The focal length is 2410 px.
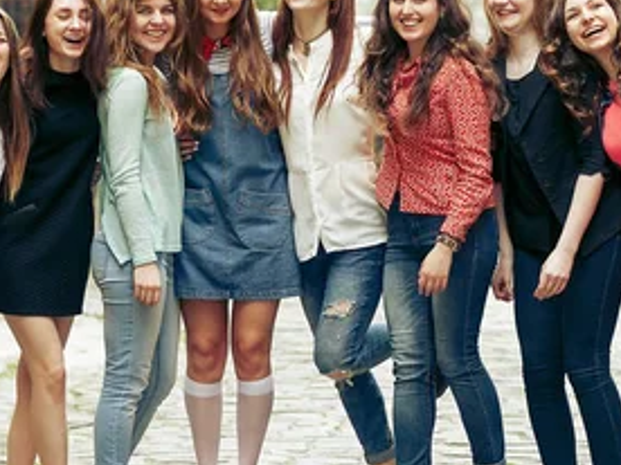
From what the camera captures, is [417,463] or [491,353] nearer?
[417,463]

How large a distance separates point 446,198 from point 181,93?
0.84 m

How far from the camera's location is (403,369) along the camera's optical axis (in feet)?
22.9

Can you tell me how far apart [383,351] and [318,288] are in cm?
27

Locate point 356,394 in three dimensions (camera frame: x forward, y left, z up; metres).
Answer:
(7.26, -0.14, -0.49)

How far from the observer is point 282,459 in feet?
28.5

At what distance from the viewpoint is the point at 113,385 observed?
6.98 m

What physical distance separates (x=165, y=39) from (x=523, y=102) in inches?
41.3

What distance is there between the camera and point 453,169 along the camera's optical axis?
22.6 feet

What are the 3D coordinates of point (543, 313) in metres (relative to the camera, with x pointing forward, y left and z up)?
(6.86, -0.66, -0.23)

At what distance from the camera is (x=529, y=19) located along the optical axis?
22.9 ft

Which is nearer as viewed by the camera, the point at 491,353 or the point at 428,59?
the point at 428,59

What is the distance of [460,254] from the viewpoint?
6.87 meters

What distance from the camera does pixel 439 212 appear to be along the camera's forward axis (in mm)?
6861

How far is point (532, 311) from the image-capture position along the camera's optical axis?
6874mm

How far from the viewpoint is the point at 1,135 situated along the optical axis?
676cm

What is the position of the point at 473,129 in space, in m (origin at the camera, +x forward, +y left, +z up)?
(6.83, -0.46, 0.29)

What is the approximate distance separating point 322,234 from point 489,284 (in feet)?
1.65

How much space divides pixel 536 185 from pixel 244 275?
0.88 m

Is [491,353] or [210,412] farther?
[491,353]

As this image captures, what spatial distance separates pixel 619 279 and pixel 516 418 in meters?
3.07
